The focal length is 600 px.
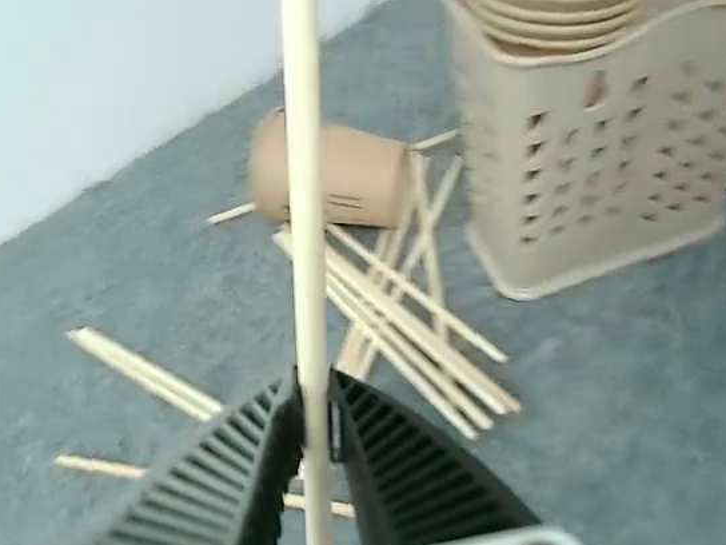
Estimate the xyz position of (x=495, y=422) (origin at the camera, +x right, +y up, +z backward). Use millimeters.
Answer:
(65, -73, -294)

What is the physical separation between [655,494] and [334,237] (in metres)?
0.227

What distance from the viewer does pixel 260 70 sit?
1.772 feet

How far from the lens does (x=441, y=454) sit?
0.099 metres

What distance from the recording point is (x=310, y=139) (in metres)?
0.108

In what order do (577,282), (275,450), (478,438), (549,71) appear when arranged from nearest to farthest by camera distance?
(275,450) → (549,71) → (478,438) → (577,282)

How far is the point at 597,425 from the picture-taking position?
285 millimetres

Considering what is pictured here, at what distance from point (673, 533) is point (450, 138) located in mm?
266

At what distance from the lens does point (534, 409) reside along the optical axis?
0.294 m

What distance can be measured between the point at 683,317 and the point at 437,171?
6.71 inches

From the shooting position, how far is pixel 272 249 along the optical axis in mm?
381

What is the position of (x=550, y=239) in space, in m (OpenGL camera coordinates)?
(0.097, 0.017, -0.311)

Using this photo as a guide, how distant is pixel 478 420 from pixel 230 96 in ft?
1.204

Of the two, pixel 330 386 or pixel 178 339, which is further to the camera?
pixel 178 339

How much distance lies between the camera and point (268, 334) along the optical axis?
34.4 cm

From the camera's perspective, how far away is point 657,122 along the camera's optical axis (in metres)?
0.270

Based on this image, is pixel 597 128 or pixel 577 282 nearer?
pixel 597 128

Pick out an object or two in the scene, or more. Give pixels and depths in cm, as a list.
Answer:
- basket (583, 203): 29.7 cm
